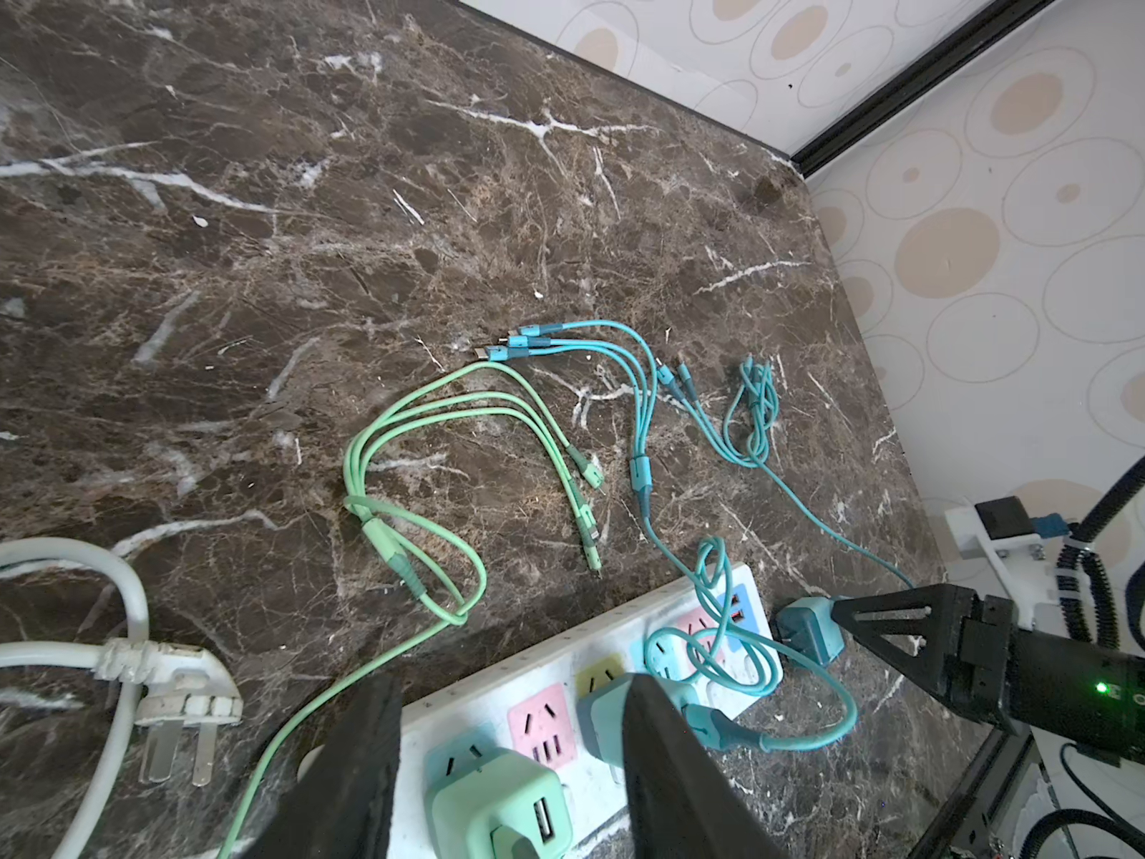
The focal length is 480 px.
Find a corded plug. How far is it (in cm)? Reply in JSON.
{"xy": [189, 696], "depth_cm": 16.7}
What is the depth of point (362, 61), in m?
0.322
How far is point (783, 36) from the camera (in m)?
0.544
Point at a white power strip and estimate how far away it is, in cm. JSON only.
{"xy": [471, 714], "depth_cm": 21.5}
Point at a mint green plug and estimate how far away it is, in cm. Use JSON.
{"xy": [499, 809], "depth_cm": 16.6}
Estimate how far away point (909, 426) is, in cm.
66.8
